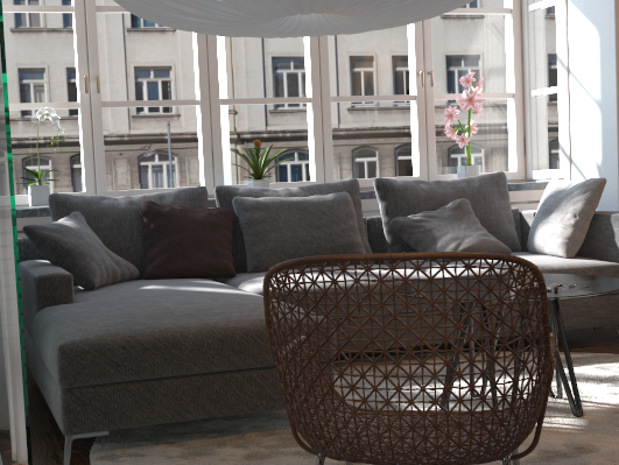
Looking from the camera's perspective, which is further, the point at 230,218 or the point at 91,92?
the point at 91,92

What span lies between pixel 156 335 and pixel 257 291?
1.24 meters

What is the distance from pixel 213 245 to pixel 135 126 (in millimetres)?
55342

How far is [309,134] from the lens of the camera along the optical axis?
122 ft

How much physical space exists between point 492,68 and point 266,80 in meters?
12.0

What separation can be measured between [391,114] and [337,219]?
1987 inches

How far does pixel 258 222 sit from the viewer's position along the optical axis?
527 centimetres

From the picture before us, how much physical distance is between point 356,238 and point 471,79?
4.86 ft

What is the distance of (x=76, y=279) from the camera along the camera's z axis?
4.65m

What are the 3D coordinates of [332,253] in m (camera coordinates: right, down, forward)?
(0.12, 0.11, 5.31)

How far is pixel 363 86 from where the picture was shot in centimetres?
5554

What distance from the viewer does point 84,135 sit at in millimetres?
5748

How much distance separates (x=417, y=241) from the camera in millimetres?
5474

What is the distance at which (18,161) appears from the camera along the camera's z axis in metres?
59.6

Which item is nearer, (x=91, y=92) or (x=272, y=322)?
(x=272, y=322)

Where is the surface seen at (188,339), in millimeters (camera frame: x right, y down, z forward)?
(-406, 359, 3424)

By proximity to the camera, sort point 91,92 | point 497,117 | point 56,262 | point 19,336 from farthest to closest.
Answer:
1. point 497,117
2. point 91,92
3. point 56,262
4. point 19,336

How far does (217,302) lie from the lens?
3914 mm

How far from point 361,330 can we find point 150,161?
57.8 metres

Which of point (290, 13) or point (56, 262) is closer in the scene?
point (290, 13)

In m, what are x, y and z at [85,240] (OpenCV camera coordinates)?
(-1.05, 0.04, 4.78)

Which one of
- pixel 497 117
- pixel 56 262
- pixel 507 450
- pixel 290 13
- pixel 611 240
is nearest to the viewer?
pixel 507 450

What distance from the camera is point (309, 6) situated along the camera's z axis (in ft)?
11.0
